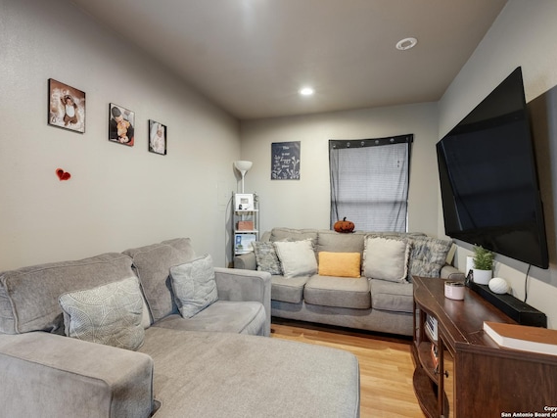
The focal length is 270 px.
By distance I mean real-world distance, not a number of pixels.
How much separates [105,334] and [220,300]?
1023mm

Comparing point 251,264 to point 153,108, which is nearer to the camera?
point 153,108

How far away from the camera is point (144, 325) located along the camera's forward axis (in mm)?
1611

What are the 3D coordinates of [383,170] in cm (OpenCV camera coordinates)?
(133, -48, 343)

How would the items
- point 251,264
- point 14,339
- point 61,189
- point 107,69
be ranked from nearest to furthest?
point 14,339, point 61,189, point 107,69, point 251,264

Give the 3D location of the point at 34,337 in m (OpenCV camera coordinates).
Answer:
(-1.01, 0.53, 1.07)

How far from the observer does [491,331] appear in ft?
3.73

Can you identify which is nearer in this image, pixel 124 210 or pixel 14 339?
pixel 14 339

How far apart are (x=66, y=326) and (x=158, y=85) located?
1990 mm

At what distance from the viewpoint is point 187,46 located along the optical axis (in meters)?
2.08

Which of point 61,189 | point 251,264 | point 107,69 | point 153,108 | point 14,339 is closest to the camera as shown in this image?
point 14,339

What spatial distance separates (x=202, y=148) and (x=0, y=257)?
1997 millimetres

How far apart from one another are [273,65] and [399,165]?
6.52 ft

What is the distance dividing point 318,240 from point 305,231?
8.5 inches

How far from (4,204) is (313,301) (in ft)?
7.66

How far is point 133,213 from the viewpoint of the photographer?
207cm

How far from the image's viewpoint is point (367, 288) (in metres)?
2.56

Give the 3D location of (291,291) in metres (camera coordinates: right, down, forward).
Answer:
(0.12, 0.81, 2.62)

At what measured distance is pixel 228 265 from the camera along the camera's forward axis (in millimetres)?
3591

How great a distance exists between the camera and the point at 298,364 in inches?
49.3

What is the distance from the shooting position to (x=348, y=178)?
140 inches

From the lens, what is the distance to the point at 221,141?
3.42m

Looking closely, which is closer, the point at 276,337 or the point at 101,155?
the point at 101,155
